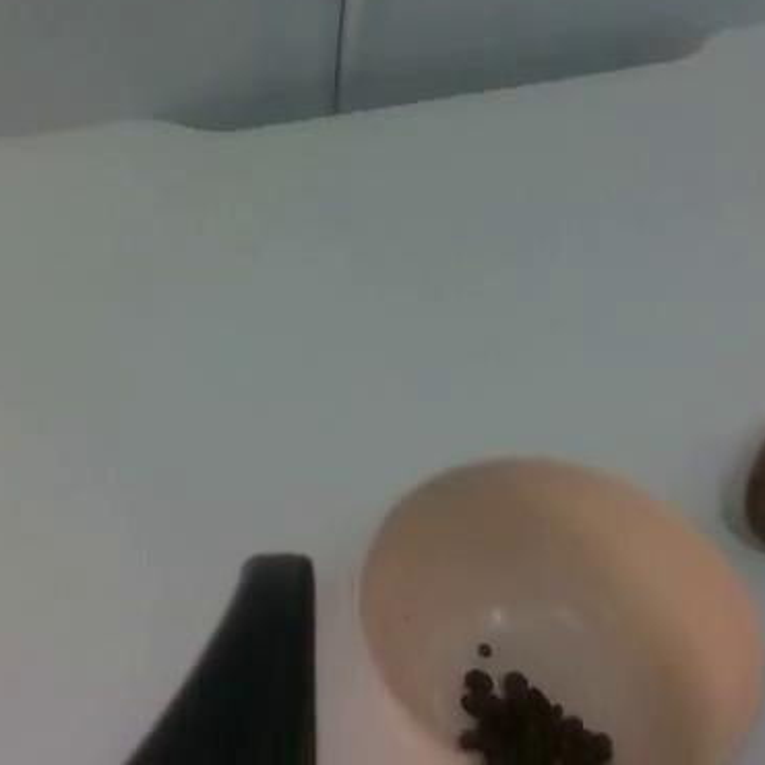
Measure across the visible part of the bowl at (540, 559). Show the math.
Real span ≈ 14.4 cm
Opposite edges: (358, 606), (757, 616)
Span in pixels = √((757 − 358)² + (616 − 606)²) = 399 px
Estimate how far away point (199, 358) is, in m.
0.647
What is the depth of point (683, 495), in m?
0.593
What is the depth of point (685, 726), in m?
0.479
